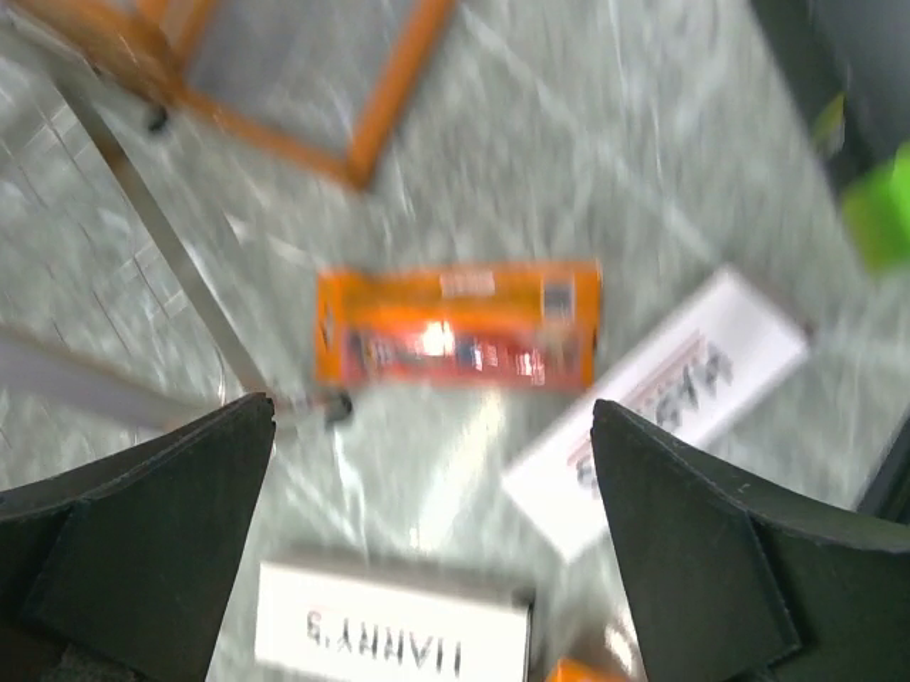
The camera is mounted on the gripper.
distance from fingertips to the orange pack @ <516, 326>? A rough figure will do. 19 centimeters
